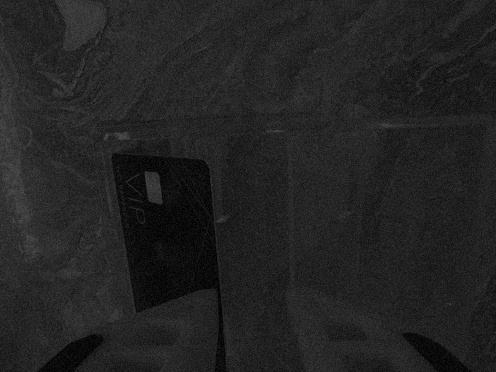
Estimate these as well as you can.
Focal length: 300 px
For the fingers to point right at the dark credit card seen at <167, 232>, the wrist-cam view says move up.
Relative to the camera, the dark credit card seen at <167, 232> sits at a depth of 9.3 cm.
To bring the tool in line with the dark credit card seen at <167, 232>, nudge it left.
